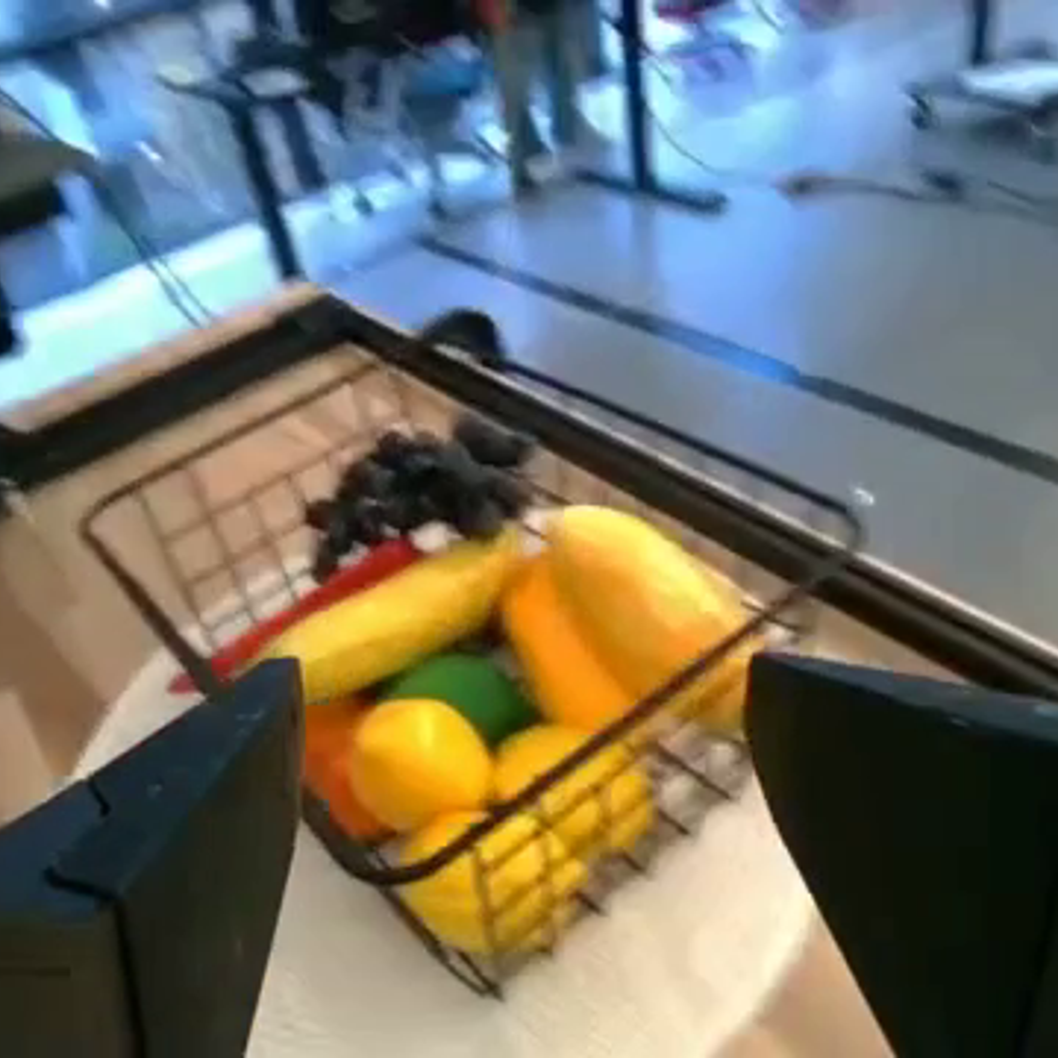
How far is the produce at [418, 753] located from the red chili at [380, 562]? 13.5 centimeters
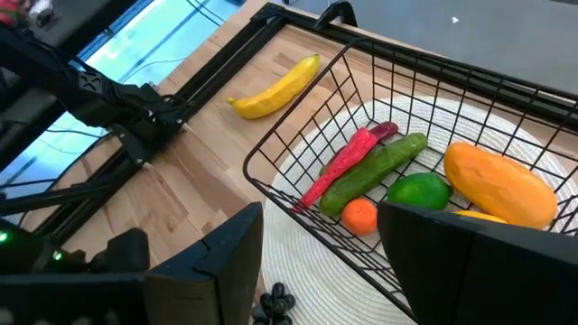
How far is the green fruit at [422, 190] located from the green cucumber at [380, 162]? 6.1 centimeters
